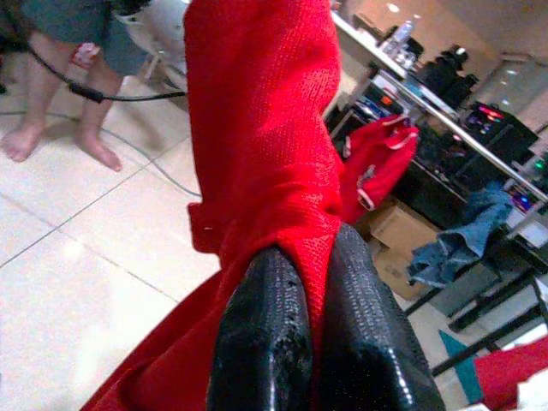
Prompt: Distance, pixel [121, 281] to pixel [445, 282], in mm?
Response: ~964 millimetres.

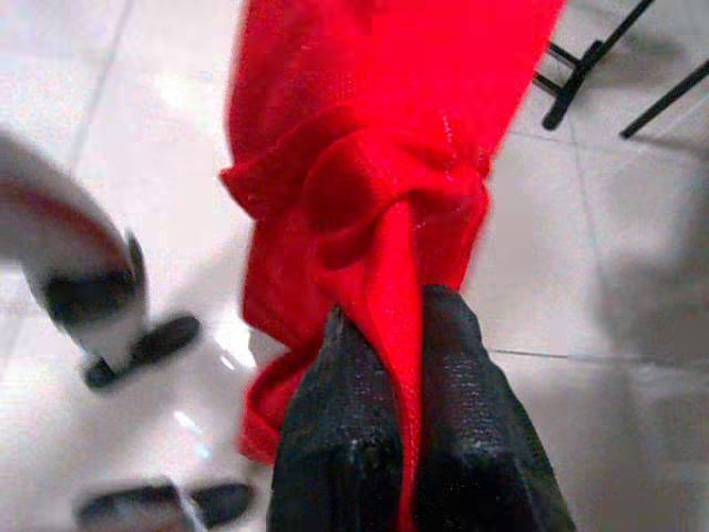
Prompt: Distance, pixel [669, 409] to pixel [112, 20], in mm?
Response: ~1424 millimetres.

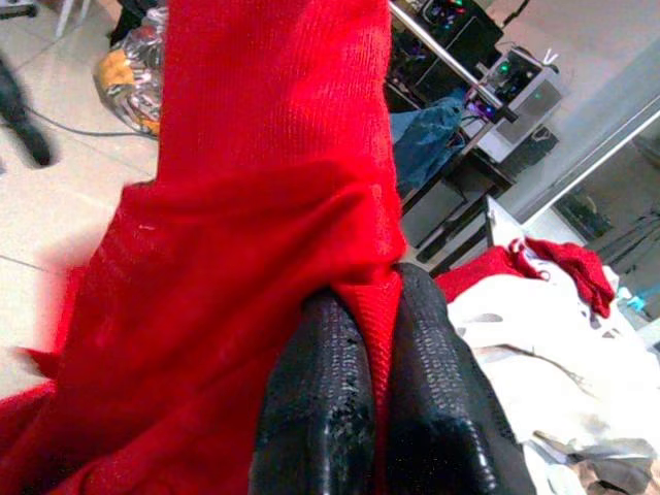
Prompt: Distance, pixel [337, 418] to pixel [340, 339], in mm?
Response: ~12 millimetres.

